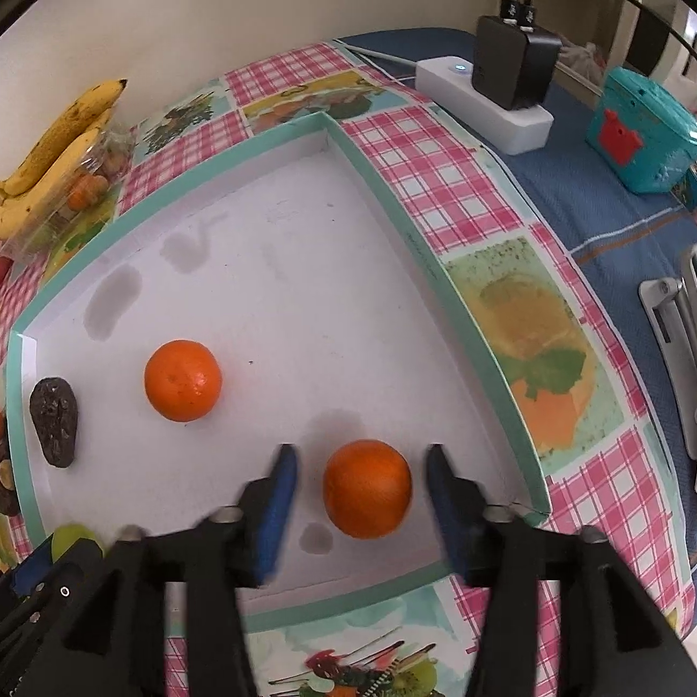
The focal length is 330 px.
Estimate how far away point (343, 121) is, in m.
0.18
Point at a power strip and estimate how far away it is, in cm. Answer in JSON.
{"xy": [516, 132], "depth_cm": 16.0}
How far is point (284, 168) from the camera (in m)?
0.18
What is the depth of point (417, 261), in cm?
13.7
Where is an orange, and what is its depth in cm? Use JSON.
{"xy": [367, 477], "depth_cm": 10.8}
